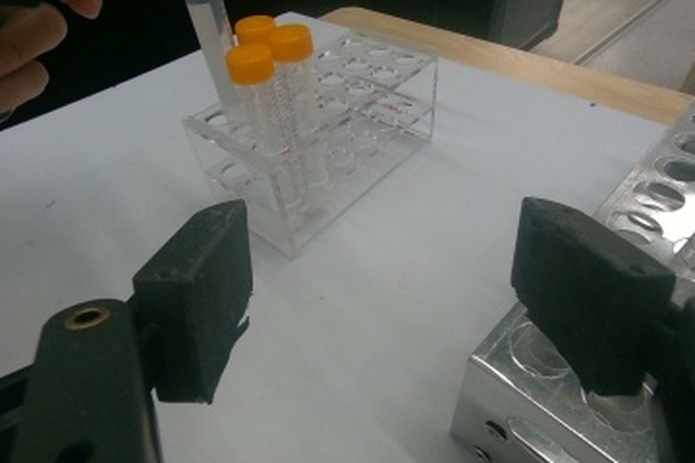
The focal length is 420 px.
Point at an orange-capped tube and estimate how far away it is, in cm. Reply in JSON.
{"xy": [255, 27], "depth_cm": 20.8}
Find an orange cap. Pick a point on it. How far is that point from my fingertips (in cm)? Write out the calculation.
Where the fingertips would meet: at (386, 255), depth ≈ 11.2 cm
Orange cap: at (250, 60), depth ≈ 18.4 cm
Ahead = object depth - fingertip depth = 18.4 - 11.2 = 7.2 cm
Right of the fingertips ≈ -5.4 cm
Down from the fingertips ≈ -8.2 cm
Total distance = √(ahead² + right² + down²) = √(7.2² + (-5.4)² + (-8.2)²) = 12.2 cm
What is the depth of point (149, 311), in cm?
7.0
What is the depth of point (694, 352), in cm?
6.1
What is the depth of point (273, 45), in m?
0.197
